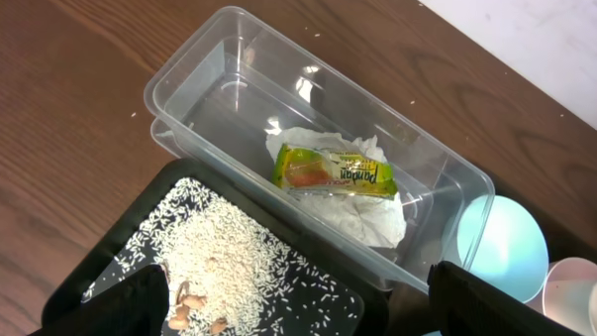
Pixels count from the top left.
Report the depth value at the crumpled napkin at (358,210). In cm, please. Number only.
35
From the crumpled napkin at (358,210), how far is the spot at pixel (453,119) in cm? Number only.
22
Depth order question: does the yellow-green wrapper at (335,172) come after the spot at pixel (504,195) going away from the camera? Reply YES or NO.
NO
